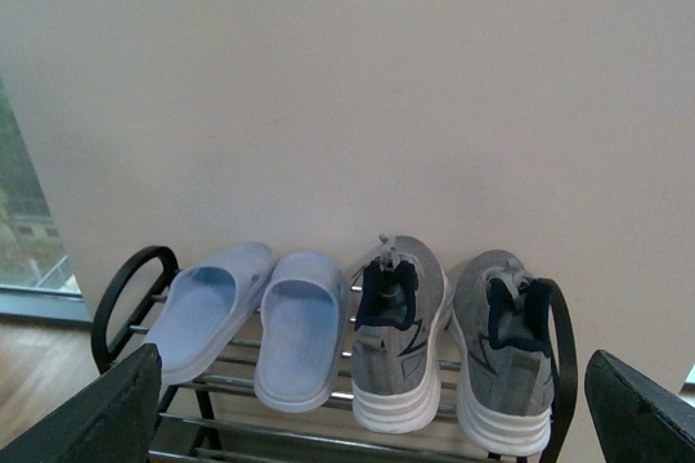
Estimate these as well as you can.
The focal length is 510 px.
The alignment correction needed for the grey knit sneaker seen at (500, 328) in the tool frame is 5.4 in right and 8.5 in down.
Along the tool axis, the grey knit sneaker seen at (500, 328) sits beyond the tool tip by 10.9 in.
